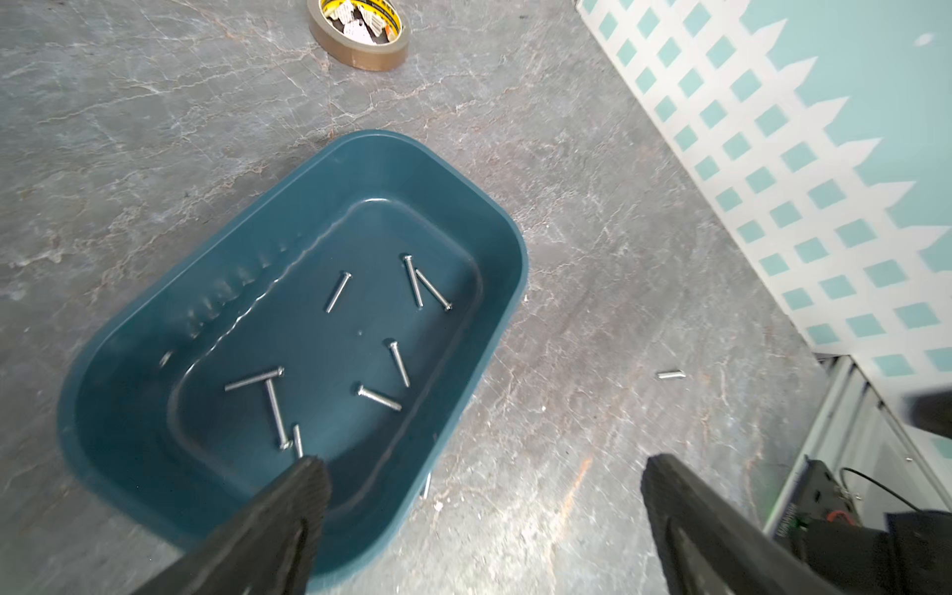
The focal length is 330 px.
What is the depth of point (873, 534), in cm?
29.4
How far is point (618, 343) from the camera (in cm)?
34.4
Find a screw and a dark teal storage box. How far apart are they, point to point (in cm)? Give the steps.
Screw: pixel (408, 259), depth ≈ 28.0 cm
Dark teal storage box: pixel (166, 443), depth ≈ 18.3 cm
Gap in the image plane ≈ 15.3 cm
Depth gap = 28.0 − 18.3 = 9.7 cm
Straight-line distance = √(gap in the image plane² + depth gap²) = √(15.3² + 9.7²) = 18.1 cm
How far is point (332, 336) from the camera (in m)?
0.24
